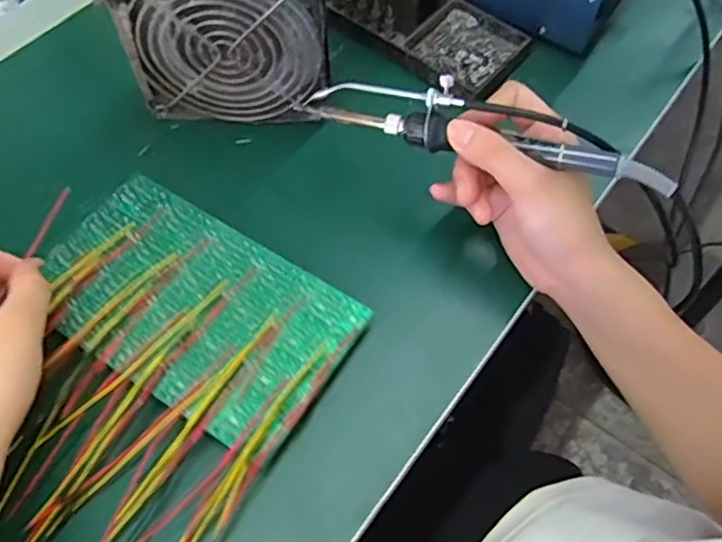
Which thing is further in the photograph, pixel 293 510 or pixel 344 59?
pixel 344 59

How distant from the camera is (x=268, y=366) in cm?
35.2

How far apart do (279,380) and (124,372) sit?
81 mm

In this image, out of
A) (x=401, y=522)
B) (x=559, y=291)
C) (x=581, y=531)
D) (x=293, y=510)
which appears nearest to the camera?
(x=293, y=510)

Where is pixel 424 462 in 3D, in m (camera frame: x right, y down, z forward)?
(0.060, 0.181, 0.614)

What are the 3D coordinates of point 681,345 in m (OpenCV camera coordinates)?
(0.188, 0.044, 0.369)

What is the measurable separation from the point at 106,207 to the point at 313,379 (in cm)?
16.9

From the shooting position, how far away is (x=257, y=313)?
368 millimetres

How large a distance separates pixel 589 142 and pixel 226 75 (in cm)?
22.7

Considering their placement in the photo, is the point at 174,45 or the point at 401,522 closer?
the point at 174,45

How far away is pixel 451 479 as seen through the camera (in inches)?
23.98

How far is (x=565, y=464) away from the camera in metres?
0.60

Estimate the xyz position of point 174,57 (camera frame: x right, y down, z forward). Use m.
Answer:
(-0.114, -0.130, 0.407)

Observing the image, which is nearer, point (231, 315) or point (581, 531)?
point (231, 315)

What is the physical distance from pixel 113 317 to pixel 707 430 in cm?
35.0

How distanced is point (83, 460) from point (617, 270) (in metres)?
0.30

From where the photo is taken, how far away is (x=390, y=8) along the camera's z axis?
0.46m

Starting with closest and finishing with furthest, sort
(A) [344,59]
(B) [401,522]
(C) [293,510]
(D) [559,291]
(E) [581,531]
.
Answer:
(C) [293,510] < (D) [559,291] < (E) [581,531] < (A) [344,59] < (B) [401,522]

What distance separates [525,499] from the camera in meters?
0.49

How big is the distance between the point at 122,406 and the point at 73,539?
0.07 metres

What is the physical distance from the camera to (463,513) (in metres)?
0.58

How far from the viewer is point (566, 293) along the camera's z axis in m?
0.37

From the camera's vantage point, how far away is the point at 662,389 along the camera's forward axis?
0.38 metres
